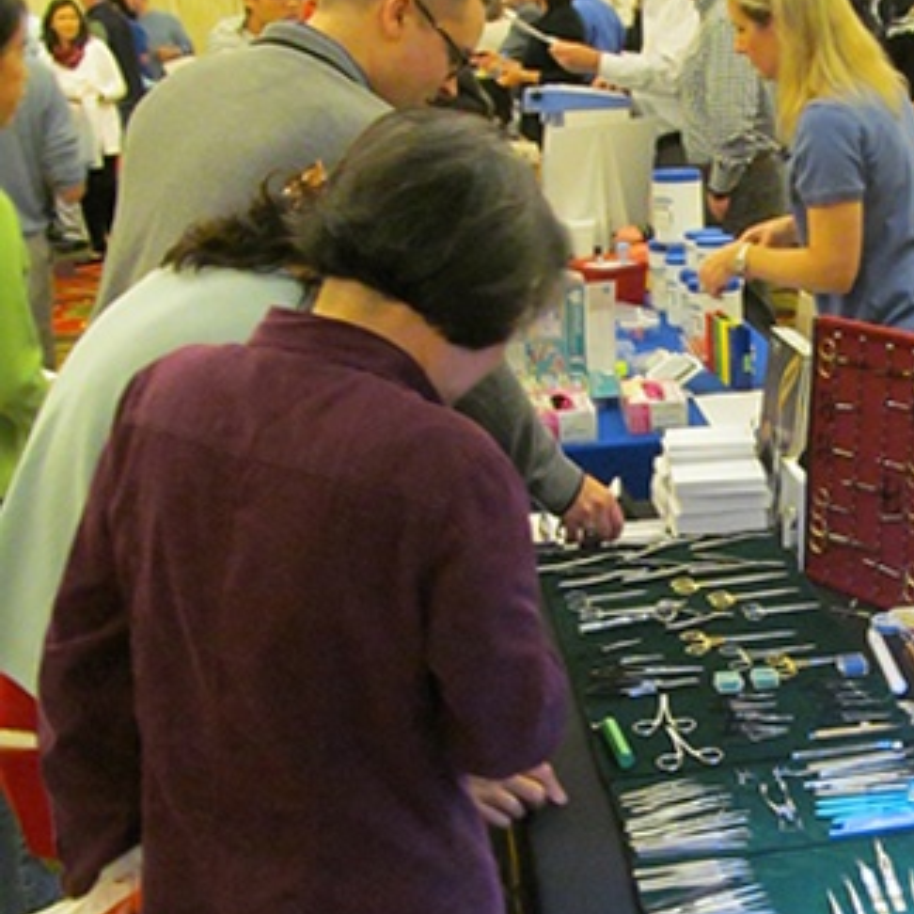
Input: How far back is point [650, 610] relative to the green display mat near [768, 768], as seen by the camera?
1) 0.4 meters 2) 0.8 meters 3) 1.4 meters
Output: 1
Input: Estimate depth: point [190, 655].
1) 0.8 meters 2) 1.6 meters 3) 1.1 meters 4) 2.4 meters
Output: 4
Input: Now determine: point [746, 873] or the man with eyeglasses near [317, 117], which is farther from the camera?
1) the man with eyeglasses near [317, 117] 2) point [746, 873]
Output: 1
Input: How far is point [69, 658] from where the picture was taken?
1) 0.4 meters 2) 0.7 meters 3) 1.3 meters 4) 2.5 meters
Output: 4
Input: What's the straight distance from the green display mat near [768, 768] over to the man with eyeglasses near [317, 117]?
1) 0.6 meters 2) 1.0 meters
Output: 2
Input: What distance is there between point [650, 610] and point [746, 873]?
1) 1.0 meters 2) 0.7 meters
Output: 2
